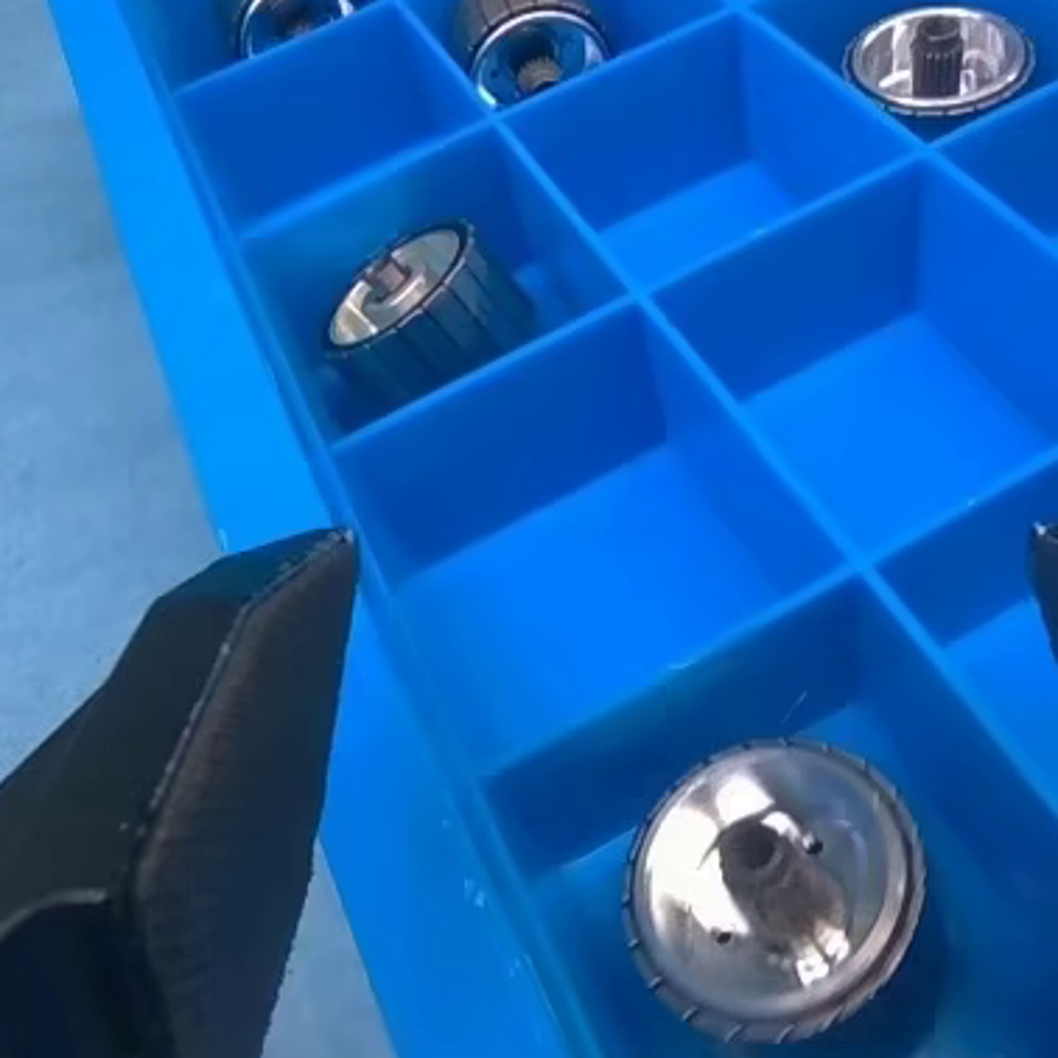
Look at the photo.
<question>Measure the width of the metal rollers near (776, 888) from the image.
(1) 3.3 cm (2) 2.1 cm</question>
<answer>1</answer>
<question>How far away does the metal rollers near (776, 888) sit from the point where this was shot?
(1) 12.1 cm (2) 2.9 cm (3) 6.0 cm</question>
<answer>1</answer>
